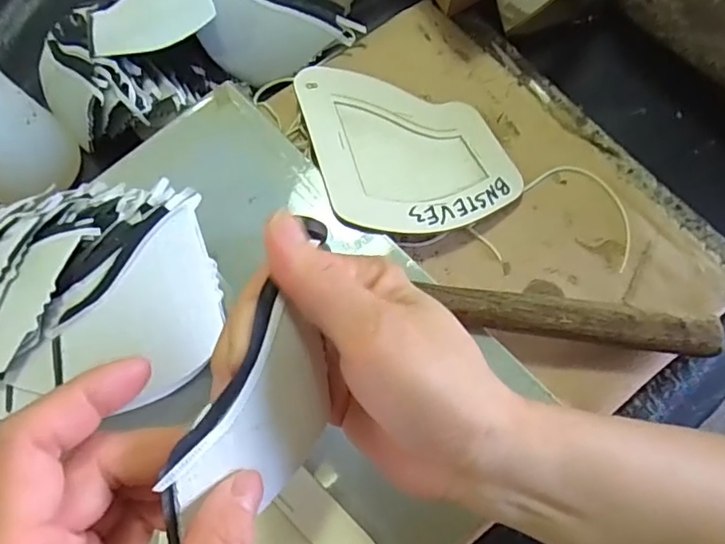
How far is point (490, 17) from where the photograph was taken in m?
0.390

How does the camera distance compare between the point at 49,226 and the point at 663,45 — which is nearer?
the point at 49,226

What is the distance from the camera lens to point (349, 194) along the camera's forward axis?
322 millimetres

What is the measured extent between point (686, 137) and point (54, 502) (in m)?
0.426

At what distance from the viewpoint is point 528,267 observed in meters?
0.335

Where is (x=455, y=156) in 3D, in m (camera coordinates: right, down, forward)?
(0.060, -0.074, 0.349)

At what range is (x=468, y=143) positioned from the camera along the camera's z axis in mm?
354

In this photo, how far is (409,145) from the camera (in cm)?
34.8

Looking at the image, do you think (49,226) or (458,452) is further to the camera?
(49,226)

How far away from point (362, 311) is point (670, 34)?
1.125ft

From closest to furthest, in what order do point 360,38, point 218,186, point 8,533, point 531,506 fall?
point 8,533
point 531,506
point 218,186
point 360,38

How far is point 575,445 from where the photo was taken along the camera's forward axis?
19.9cm

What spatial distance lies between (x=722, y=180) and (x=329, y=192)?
279mm

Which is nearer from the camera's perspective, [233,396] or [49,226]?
[233,396]

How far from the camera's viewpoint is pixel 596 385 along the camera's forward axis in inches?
12.21

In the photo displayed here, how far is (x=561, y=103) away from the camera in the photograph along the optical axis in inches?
14.58

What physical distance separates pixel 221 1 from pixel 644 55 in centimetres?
29.9

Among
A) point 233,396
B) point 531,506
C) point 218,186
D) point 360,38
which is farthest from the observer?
point 360,38

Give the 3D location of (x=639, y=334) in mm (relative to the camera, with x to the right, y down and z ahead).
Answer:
(148, 33, 291)

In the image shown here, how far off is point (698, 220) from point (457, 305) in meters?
0.176

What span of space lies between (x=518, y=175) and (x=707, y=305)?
13.4 cm

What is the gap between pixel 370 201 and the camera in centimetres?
32.2

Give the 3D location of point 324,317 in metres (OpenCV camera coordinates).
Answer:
(-0.013, 0.015, 0.180)
